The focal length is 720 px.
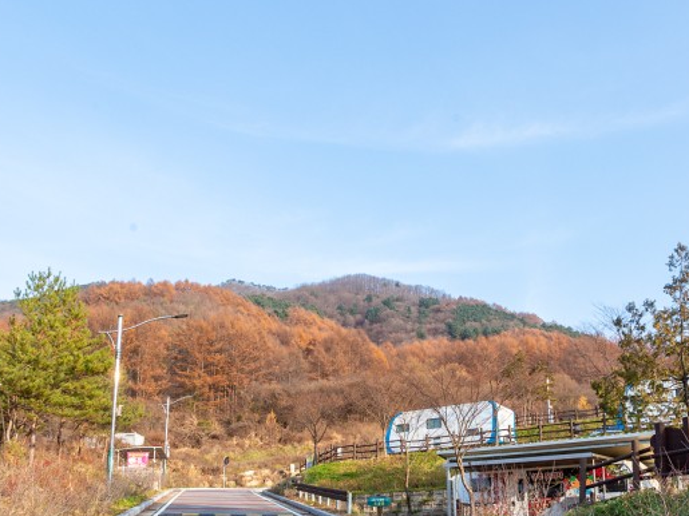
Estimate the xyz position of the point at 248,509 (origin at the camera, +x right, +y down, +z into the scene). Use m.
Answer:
(-3.76, 9.91, 27.75)

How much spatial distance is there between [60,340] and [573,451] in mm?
28211

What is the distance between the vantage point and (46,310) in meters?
41.3

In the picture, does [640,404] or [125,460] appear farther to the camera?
[125,460]

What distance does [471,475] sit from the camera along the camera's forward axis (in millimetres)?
34003

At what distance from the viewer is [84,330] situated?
4379 centimetres

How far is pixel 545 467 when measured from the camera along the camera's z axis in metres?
31.1

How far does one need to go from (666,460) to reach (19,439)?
4199cm

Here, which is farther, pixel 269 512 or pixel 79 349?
pixel 79 349

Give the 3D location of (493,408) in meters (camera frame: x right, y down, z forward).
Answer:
(8.12, 8.24, 38.59)

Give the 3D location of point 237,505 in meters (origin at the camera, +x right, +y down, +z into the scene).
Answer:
(-4.65, 10.86, 30.90)

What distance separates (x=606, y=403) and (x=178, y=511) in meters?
15.6

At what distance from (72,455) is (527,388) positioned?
26.2 m

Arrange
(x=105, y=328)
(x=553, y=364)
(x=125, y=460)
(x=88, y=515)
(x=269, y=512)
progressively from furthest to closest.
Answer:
(x=105, y=328), (x=553, y=364), (x=125, y=460), (x=269, y=512), (x=88, y=515)

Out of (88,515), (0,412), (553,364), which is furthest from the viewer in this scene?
(553,364)

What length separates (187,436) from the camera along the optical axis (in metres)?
79.0

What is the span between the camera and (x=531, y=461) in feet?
99.9

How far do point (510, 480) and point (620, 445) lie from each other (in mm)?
14036

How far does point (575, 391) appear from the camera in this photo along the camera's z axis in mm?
58937

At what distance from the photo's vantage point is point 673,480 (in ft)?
32.2

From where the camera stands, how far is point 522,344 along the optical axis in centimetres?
7574

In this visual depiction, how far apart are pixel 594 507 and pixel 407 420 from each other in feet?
130

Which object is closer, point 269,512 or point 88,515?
point 88,515
